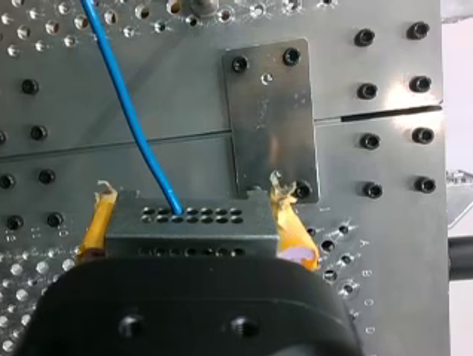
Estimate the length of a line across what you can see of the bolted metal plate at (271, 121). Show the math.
Real size ≈ 5.2 cm
Edges: (231, 127), (313, 119)
Size in pixels = √((313 − 231)² + (127 − 119)²) = 82 px
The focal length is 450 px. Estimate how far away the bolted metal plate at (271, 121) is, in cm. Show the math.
Distance from the camera = focal length × real size / size in pixels = 450 × 5.2 / 82 = 28.5 cm
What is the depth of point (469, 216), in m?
0.313
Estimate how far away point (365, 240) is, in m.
0.306
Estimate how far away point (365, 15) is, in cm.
27.8
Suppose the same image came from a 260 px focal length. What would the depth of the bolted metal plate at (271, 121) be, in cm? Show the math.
Distance from the camera = focal length × real size / size in pixels = 260 × 5.2 / 82 = 16.5 cm
